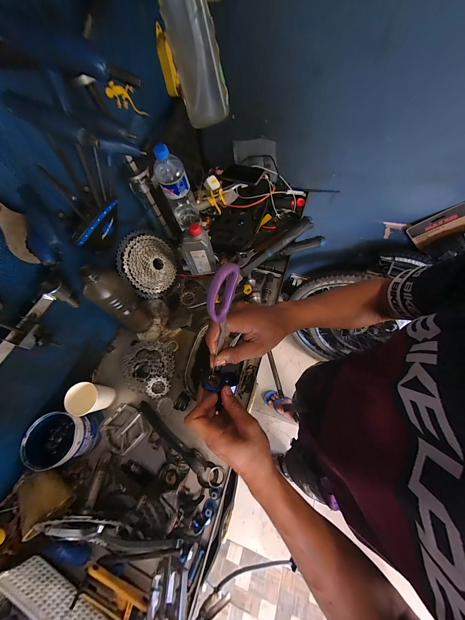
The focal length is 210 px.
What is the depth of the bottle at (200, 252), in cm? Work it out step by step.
Opposite edges: (191, 223), (205, 274)
True size ≈ 15.6 cm
Apparent size = √((205 − 191)² + (274 − 223)²) = 53 px
Depth = focal length × true size / apparent size = 210 × 15.6 / 53 = 61.8 cm
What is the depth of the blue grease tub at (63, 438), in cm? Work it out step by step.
Opposite edges: (19, 458), (98, 420)
True size ≈ 19.2 cm
Apparent size = √((98 − 19)² + (458 − 420)²) = 88 px
Depth = focal length × true size / apparent size = 210 × 19.2 / 88 = 45.8 cm
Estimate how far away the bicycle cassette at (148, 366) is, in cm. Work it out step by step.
Opposite edges: (154, 341), (154, 399)
True size ≈ 15.4 cm
Apparent size = 399 − 341 = 58 px
Depth = focal length × true size / apparent size = 210 × 15.4 / 58 = 55.8 cm
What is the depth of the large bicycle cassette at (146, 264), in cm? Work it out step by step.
Opposite edges: (145, 231), (146, 298)
True size ≈ 19.4 cm
Apparent size = √((146 − 145)² + (298 − 231)²) = 67 px
Depth = focal length × true size / apparent size = 210 × 19.4 / 67 = 60.8 cm
